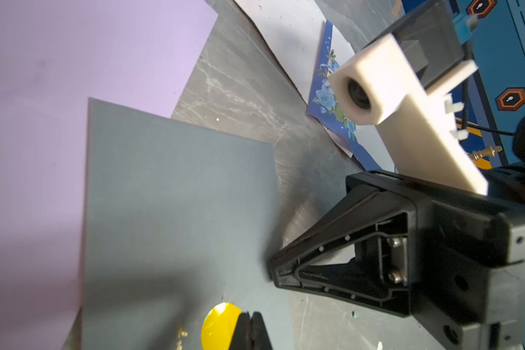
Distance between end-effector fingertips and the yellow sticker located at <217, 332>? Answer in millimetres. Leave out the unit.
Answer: 29
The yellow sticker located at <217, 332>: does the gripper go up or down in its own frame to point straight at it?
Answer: down
